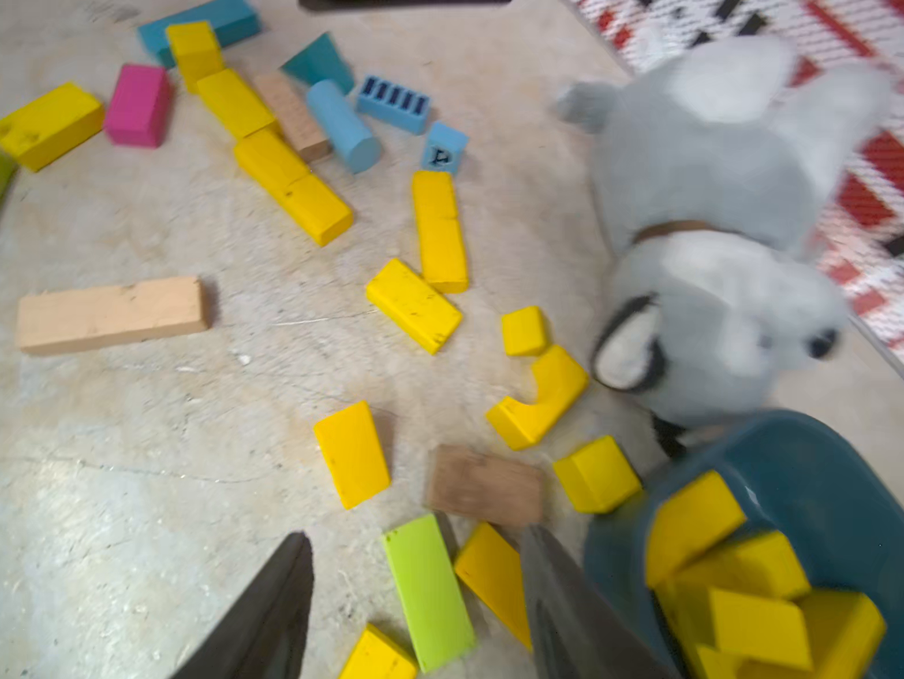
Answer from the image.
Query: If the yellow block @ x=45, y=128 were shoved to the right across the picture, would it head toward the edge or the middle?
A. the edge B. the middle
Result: B
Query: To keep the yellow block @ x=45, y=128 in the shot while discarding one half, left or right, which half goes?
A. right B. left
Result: A
